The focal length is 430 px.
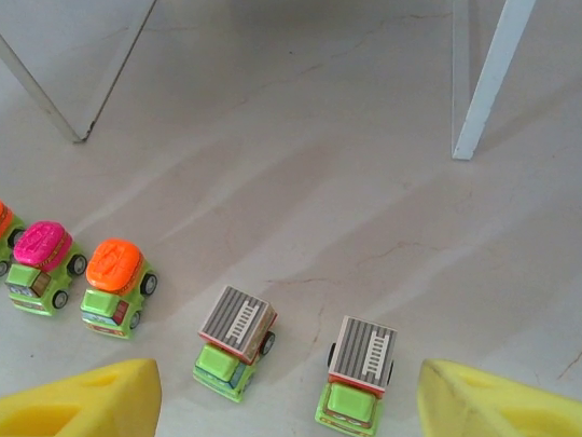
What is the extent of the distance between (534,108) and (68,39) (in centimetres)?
39.9

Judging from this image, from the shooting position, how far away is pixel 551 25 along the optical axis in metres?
0.331

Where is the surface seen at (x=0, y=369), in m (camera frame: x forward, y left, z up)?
(0.243, 0.172, -0.089)

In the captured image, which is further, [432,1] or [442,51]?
[432,1]

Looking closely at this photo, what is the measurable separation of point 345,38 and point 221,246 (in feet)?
0.672

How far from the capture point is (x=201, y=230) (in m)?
0.275

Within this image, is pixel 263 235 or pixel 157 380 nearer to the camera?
pixel 157 380

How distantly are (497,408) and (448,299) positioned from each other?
175mm

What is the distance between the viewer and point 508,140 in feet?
0.927

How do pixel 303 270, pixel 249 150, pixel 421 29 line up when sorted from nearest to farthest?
pixel 303 270 < pixel 249 150 < pixel 421 29

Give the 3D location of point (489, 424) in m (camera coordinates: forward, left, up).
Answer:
(0.064, -0.030, -0.031)

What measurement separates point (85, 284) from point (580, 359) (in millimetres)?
283

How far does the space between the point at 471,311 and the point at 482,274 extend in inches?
0.92

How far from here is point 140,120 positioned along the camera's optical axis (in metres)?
0.330

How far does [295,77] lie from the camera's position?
0.335m

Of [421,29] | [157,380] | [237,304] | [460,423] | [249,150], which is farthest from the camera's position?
[421,29]

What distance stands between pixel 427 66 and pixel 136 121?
22.8cm

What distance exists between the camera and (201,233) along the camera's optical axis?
274 millimetres

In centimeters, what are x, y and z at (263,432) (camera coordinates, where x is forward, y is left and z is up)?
(21.2, 1.4, -10.8)

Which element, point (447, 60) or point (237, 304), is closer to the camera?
point (237, 304)

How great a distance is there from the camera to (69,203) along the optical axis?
298 mm

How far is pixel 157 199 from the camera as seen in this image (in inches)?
11.45

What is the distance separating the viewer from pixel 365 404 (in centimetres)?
18.6
